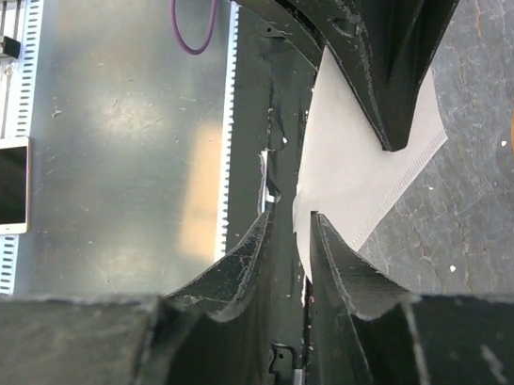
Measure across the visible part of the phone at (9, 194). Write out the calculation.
True size ≈ 15.3 cm
Edges: (9, 138), (9, 233)
Size in pixels = 233 - 138 = 95 px
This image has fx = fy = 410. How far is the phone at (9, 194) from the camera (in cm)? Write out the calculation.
Depth = focal length × true size / size in pixels = 410 × 15.3 / 95 = 66.0 cm
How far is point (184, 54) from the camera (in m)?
0.599
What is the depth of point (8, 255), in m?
0.639
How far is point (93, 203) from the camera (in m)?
0.611
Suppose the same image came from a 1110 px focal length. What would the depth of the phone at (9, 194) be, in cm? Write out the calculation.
Depth = focal length × true size / size in pixels = 1110 × 15.3 / 95 = 178.8 cm
